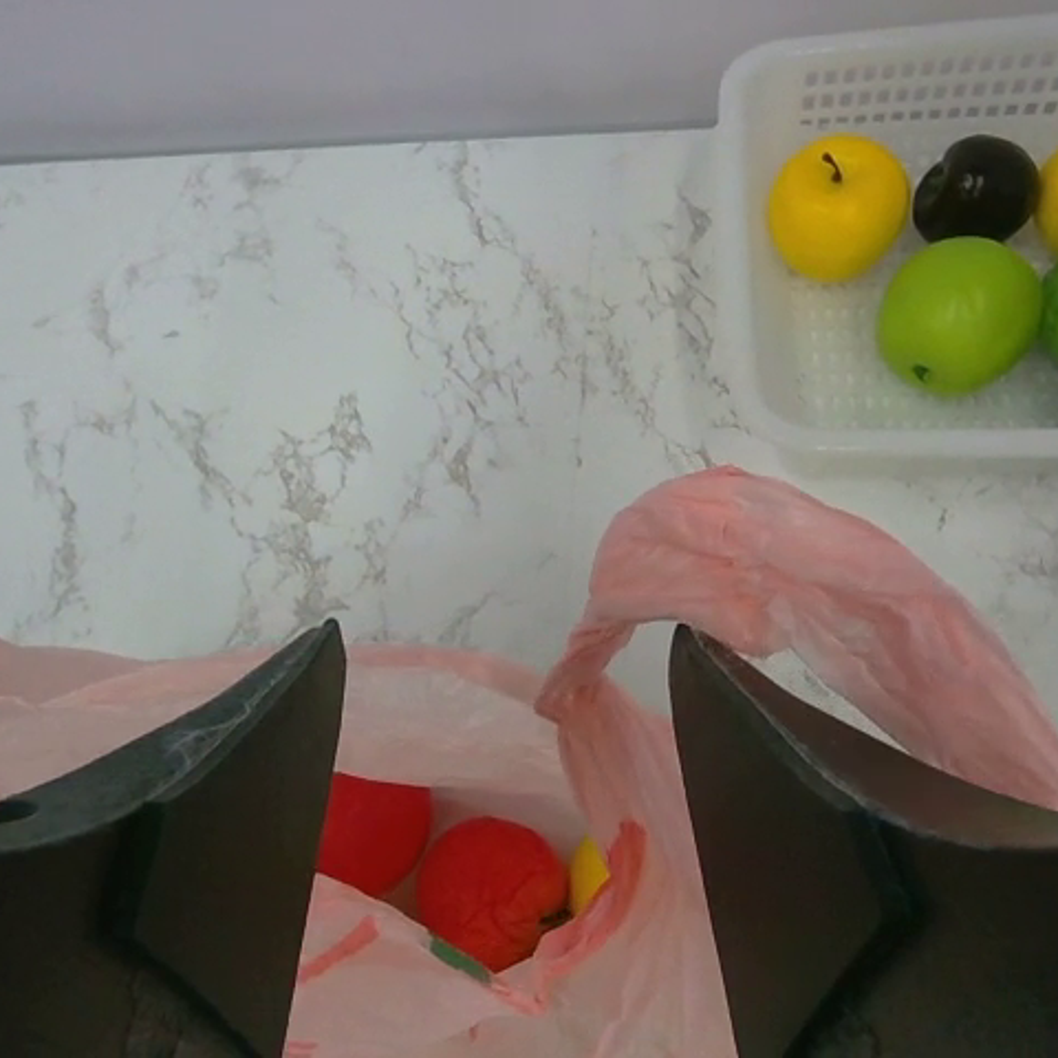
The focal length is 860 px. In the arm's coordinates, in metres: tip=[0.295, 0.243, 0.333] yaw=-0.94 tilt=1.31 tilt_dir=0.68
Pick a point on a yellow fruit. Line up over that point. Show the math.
Yellow fruit: pixel (838, 203)
Going straight down, the gripper lands at: (619, 834)
Error right in the picture: about 0.147 m
Error up in the picture: about 0.321 m
Picture right, in the arm's axes = (cos(yaw), sin(yaw)) = (cos(-0.94), sin(-0.94)) = (0.590, -0.808)
Picture up, in the arm's axes = (-sin(yaw), cos(yaw)) = (0.808, 0.590)
Move = error right * picture right + error up * picture up = 0.147 * (0.590, -0.808) + 0.321 * (0.808, 0.590) = (0.346, 0.071) m
New position = tip + move = (0.295, 0.243) + (0.346, 0.071) = (0.641, 0.314) m
Distance to move = sqrt(0.346^2 + 0.071^2) = 0.353 m
Lined up to begin with (within 0.02 m)? 0.353 >= 0.02, so no
